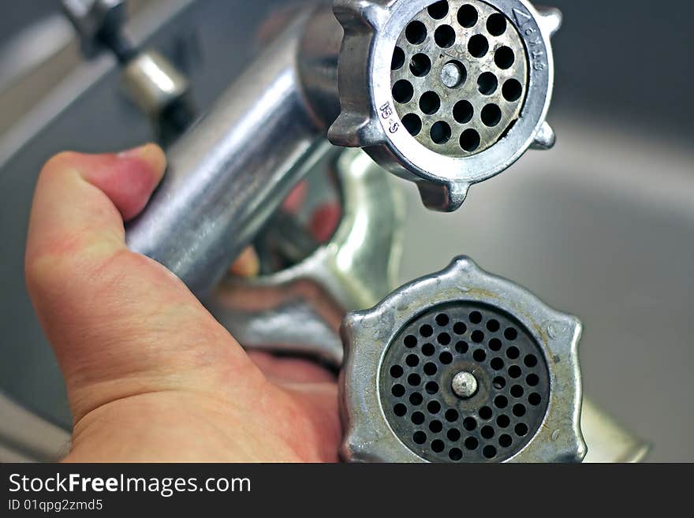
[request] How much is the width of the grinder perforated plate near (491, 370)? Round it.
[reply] Measured across, the grinder perforated plate near (491, 370) comes to 0.04 meters.
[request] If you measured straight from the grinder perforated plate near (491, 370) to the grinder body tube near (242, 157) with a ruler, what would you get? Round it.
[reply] Taking depth into account, the grinder perforated plate near (491, 370) and the grinder body tube near (242, 157) are 0.10 meters apart.
